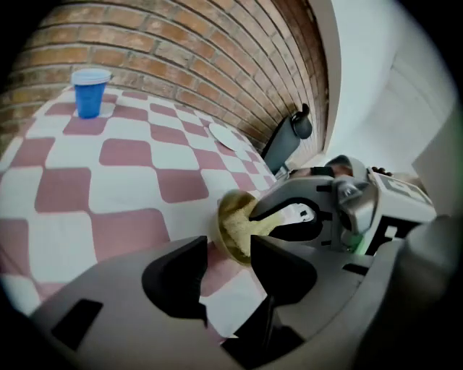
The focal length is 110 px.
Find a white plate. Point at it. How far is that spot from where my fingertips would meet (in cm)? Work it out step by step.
Where the fingertips would meet: at (239, 235), depth ~ 11.0 cm
White plate: at (228, 135), depth ~ 44.9 cm
Ahead = object depth - fingertip depth = 44.9 - 11.0 = 33.9 cm
Right of the fingertips ~ -2.3 cm
Down from the fingertips ~ -26.5 cm
Distance = sqrt(ahead**2 + right**2 + down**2) = sqrt(33.9**2 + (-2.3)**2 + (-26.5)**2) = 43.1 cm
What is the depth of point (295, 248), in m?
0.061
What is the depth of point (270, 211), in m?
0.135
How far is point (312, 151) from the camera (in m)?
1.849
